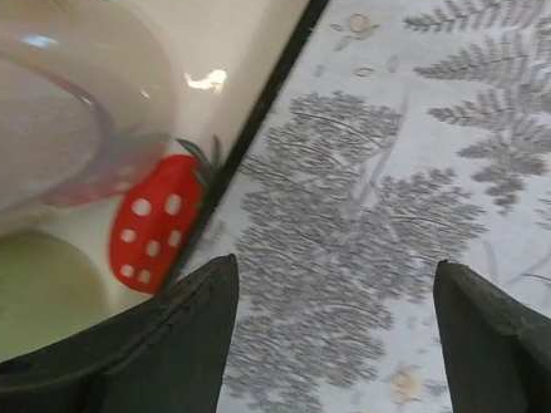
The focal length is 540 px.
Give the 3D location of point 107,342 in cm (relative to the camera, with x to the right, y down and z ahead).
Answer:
(-2.7, 2.2, 9.0)

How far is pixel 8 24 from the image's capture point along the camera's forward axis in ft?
0.446

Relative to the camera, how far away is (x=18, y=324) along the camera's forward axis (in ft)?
0.616

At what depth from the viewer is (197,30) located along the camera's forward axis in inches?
8.99

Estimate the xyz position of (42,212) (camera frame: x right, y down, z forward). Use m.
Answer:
(-0.072, 0.002, 0.177)

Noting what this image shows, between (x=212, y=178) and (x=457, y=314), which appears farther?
(x=212, y=178)

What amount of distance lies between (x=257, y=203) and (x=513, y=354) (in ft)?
0.542

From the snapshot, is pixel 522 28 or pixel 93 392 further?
pixel 522 28

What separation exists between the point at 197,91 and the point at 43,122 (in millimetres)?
94

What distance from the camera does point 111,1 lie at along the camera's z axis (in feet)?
0.746

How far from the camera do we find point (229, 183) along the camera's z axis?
24.0 cm

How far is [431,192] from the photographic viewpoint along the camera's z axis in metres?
0.224

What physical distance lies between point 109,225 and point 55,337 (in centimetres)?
6.1

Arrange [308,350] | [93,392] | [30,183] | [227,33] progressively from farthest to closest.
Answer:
1. [308,350]
2. [227,33]
3. [30,183]
4. [93,392]

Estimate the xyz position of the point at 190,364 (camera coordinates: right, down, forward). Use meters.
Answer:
(-0.016, 0.031, 0.109)

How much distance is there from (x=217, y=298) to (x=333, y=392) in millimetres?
140

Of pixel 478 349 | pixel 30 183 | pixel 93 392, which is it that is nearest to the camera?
pixel 93 392

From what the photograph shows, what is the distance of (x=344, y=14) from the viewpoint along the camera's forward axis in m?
0.217

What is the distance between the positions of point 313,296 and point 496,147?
103 mm

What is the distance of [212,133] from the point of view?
0.235 meters

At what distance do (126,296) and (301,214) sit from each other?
0.090 metres

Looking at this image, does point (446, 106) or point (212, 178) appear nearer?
point (446, 106)

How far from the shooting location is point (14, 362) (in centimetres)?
8.4
